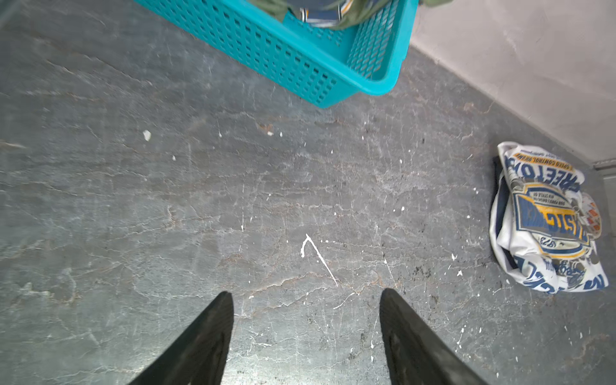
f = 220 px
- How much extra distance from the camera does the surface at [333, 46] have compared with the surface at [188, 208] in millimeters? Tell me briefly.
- The surface at [333, 46] sits 104 mm further back.
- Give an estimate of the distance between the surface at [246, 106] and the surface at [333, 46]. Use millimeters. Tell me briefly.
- ~168 mm
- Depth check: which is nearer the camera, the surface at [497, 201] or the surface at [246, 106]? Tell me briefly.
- The surface at [246, 106] is the nearer one.
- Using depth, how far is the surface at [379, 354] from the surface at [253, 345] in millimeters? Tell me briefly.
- My estimate is 154 mm.
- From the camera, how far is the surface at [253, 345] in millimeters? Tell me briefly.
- Around 221 mm.
